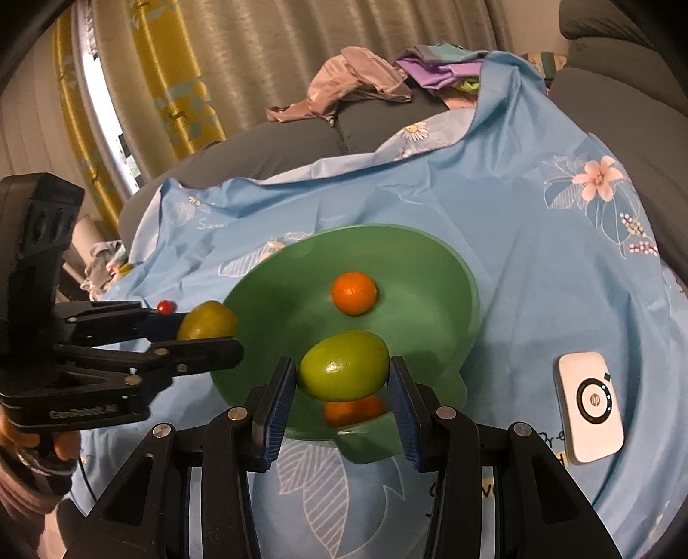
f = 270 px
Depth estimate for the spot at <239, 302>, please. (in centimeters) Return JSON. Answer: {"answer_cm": 23}
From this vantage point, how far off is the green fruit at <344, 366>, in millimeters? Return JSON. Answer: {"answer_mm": 107}
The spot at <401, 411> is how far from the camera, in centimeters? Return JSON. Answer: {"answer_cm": 9}
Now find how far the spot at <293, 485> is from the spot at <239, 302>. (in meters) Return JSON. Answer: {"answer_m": 0.17}
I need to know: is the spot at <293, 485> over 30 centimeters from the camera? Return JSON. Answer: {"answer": false}
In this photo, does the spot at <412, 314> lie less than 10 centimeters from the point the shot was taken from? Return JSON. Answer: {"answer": false}
